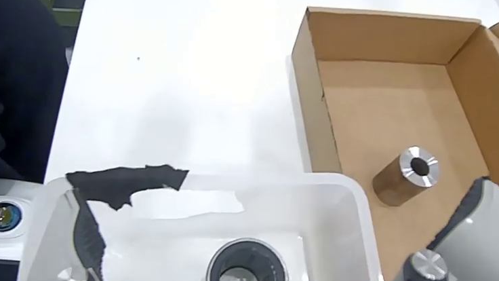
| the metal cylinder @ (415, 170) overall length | 0.062 m |
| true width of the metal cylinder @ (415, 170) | 0.035 m |
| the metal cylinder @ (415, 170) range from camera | 0.283 m |
